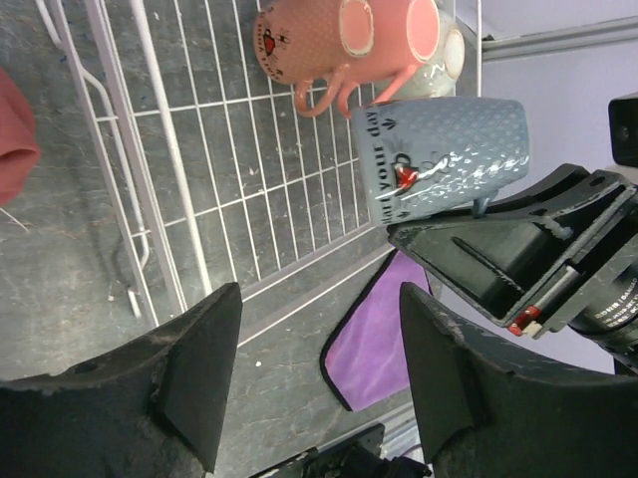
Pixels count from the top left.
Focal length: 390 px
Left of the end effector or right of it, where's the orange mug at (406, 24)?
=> I'm going with right.
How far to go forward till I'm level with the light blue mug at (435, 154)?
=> 0.072 metres forward.
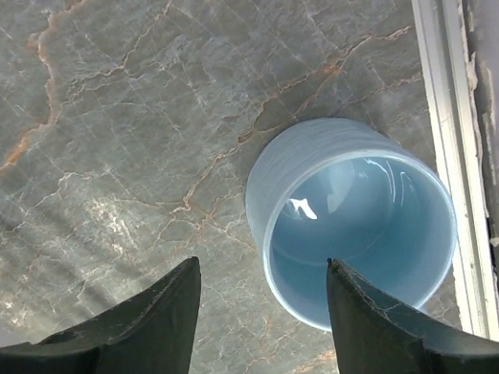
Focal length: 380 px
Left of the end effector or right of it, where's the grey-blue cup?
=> I'm going with right.
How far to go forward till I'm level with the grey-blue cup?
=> 0.093 metres forward.
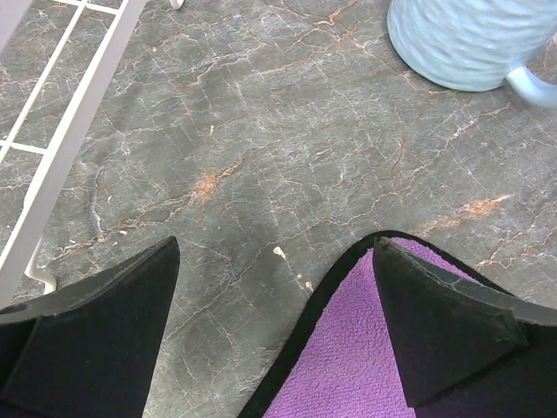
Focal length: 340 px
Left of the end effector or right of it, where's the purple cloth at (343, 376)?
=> I'm going with right.
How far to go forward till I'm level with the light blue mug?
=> 0.116 metres forward.
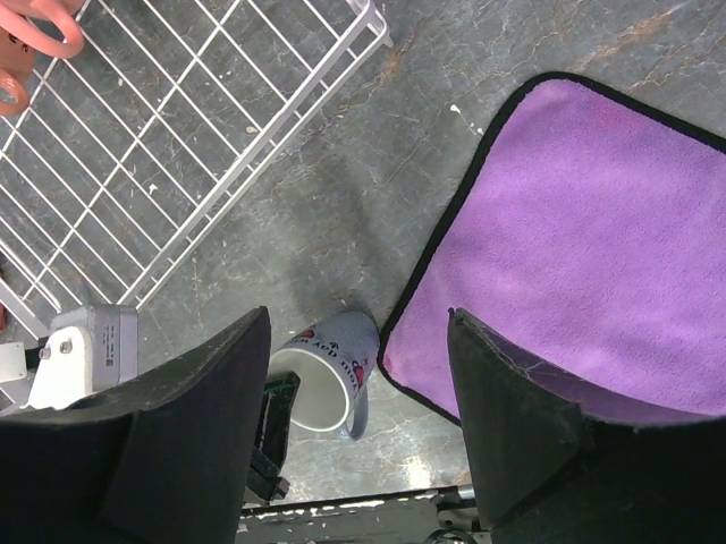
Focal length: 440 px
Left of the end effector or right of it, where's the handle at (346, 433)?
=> I'm going with left.
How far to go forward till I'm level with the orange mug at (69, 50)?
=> 0.223 metres forward.
